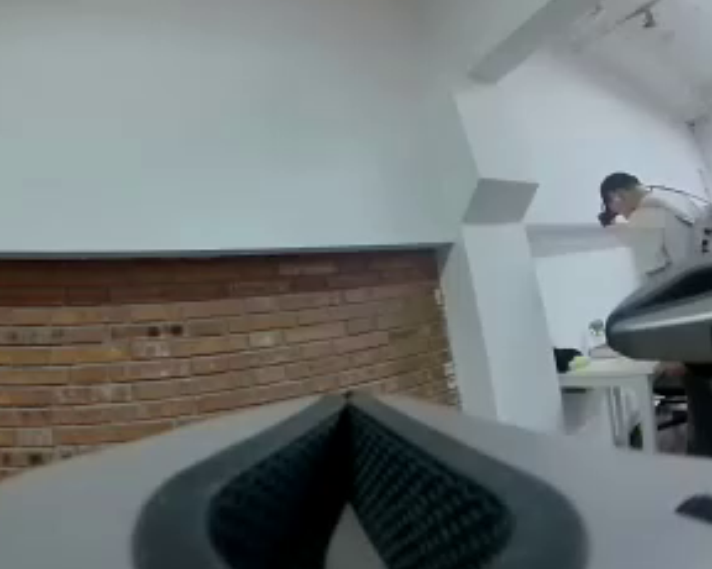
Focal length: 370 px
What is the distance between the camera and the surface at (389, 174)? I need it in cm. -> 145.6 centimeters
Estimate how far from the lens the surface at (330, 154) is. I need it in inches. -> 52.5 inches
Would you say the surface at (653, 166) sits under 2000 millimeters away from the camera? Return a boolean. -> False
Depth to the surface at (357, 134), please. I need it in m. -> 1.412 meters
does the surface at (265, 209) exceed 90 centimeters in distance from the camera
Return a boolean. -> True
